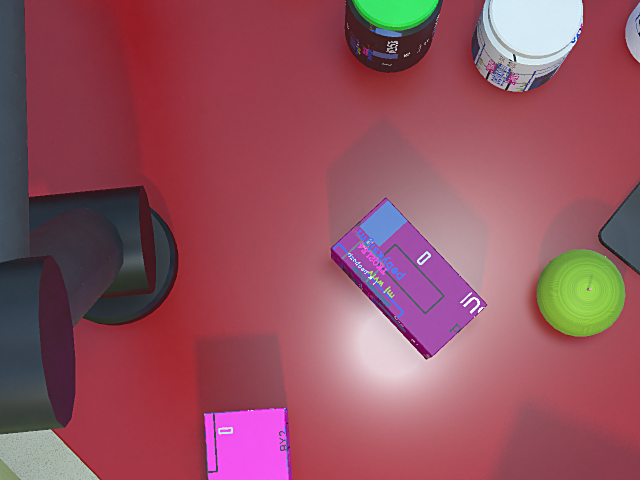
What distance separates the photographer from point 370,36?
1124 millimetres

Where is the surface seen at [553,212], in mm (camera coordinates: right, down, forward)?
(210, -25, 1215)

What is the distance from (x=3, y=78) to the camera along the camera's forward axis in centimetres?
72.5

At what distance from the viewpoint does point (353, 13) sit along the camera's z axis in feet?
3.634

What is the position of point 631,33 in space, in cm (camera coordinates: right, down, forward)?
(27.7, -18.4, 120.4)

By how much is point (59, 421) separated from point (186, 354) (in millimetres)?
538

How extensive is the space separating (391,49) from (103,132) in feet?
0.911

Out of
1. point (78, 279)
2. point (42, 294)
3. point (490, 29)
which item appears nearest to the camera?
point (42, 294)

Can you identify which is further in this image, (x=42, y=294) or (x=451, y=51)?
(x=451, y=51)

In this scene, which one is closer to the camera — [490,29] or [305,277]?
[490,29]

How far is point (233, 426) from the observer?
1117 millimetres

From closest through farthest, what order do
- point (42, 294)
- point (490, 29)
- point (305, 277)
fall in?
point (42, 294) < point (490, 29) < point (305, 277)

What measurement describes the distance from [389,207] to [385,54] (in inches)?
5.30

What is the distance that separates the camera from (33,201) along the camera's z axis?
3.487 feet

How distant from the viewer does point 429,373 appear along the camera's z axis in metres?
1.199

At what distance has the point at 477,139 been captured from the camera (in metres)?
1.224

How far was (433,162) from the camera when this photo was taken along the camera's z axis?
1.221 metres

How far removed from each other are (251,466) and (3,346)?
50.1 cm

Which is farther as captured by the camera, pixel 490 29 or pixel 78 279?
pixel 490 29

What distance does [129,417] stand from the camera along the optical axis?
119.7 centimetres

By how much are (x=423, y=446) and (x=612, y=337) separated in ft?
0.636

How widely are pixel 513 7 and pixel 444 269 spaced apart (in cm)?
22.4

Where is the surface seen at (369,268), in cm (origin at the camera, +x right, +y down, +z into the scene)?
(4.1, 2.4, 113.2)
